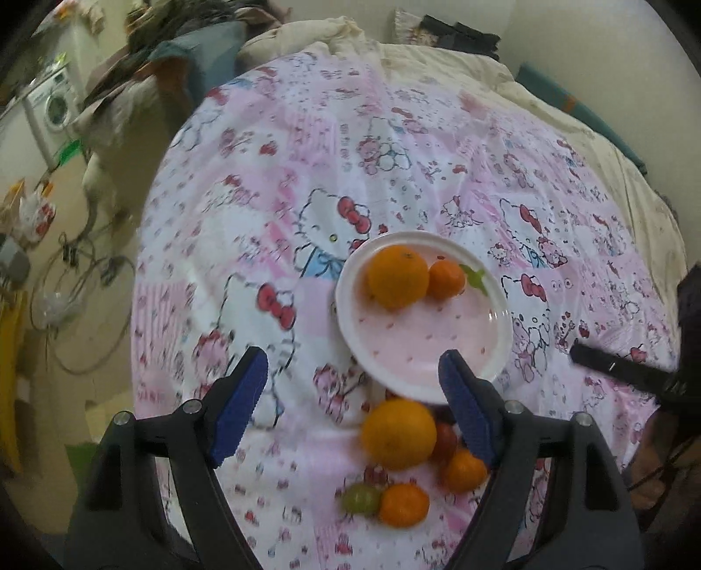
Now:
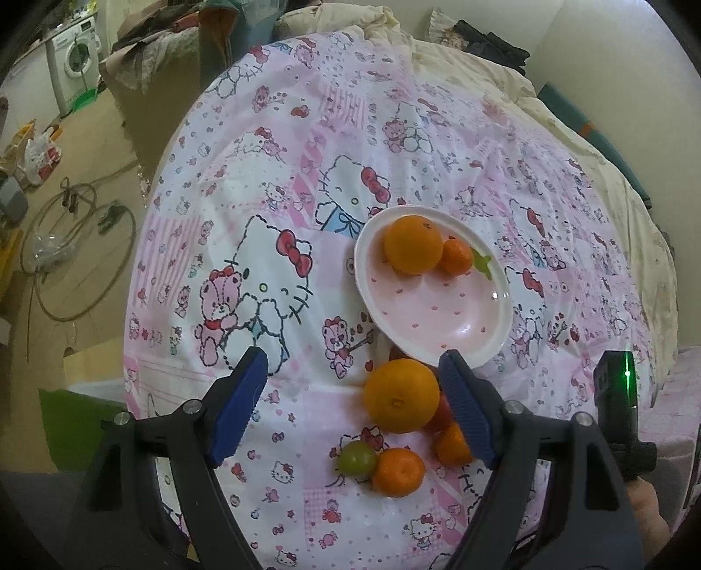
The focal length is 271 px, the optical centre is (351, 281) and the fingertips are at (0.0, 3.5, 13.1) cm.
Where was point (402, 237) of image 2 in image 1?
[384, 272]
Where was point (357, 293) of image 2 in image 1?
[342, 339]
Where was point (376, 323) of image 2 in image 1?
[365, 367]
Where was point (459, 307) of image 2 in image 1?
[455, 331]
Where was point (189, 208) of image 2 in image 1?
[173, 271]
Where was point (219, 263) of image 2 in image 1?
[206, 327]
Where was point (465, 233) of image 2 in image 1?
[454, 250]
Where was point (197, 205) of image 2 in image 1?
[180, 267]
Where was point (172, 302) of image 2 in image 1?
[170, 367]
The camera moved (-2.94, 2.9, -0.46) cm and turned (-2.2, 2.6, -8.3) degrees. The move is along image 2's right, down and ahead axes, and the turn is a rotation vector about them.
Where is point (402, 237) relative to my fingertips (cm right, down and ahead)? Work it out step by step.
In image 1: (384, 272)
Lens distortion: small
With the camera's turn undone = (384, 272) rotated by (2.2, -2.6, 8.3) degrees = (373, 266)
Shift in x = 373 − 402 = -29 px
Pixels from centre = 373 − 351 = 22 px
Depth = (focal length × move right − pixels from centre × move ahead) ÷ shift = (271 × (-2.94) − 22 × (-0.46)) ÷ (-29) = (-796.74 − (-10.12)) ÷ (-29) = -786.62 ÷ (-29) = 27.1 cm
Right of the camera = (x − centre x) × depth ÷ focal length = (402 − 351) × 27.1 ÷ 271 = 5.1 cm
Down from the camera = (y − centre y) × depth ÷ focal length = (237 − 281) × 27.1 ÷ 271 = -4.4 cm
Offset = (right, down, depth) − fingertips = (5.1, -4.4, 27.1) − (0.0, 3.5, 13.1) = (5.1, -7.9, 14.0) cm
Would closing now pinch that exact spot? no
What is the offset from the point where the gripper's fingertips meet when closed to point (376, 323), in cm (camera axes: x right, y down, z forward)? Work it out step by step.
In image 1: (365, 367)
Lens distortion: small
With the camera's turn undone = (365, 367) rotated by (2.2, -2.6, 8.3) degrees = (341, 356)
Shift in x = 341 − 376 = -35 px
Pixels from centre = 341 − 351 = -10 px
Depth = (focal length × move right − pixels from centre × move ahead) ÷ shift = (271 × (-2.94) − (-10) × (-0.46)) ÷ (-35) = (-796.74 − 4.6) ÷ (-35) = -801.34 ÷ (-35) = 22.9 cm
Right of the camera = (x − centre x) × depth ÷ focal length = (376 − 351) × 22.9 ÷ 271 = 2.1 cm
Down from the camera = (y − centre y) × depth ÷ focal length = (323 − 281) × 22.9 ÷ 271 = 3.5 cm
Offset = (right, down, depth) − fingertips = (2.1, 3.5, 22.9) − (0.0, 3.5, 13.1) = (2.1, 0.0, 9.8) cm
Would closing now pinch that exact spot? no
